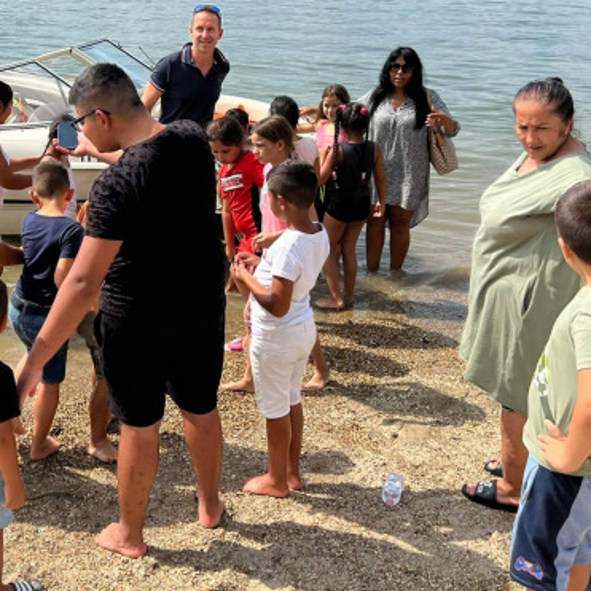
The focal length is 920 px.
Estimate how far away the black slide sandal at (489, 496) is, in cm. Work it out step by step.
Endpoints: (462, 485), (518, 507)
Actual size ≈ 26.3 cm
Size in the image = sqrt((518 - 462)^2 + (507 - 485)^2) = 60 px
Depth = focal length * actual size / size in the image = 920 * 26.3 / 60 = 403.3 cm
